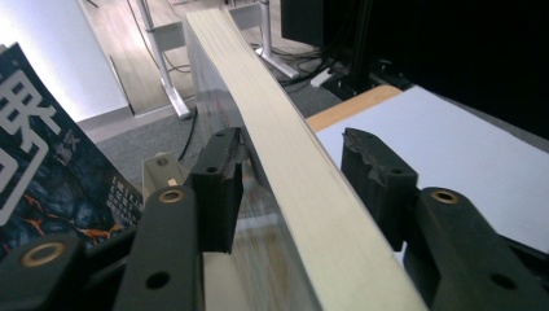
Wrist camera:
the spot at pixel [145, 17] z distance from camera: 151 centimeters
the spot at pixel [97, 88] depth from viewpoint: 149 centimeters
the spot at pixel [71, 158] distance to camera: 18 centimeters
the spot at pixel [468, 162] depth estimate: 41 centimeters
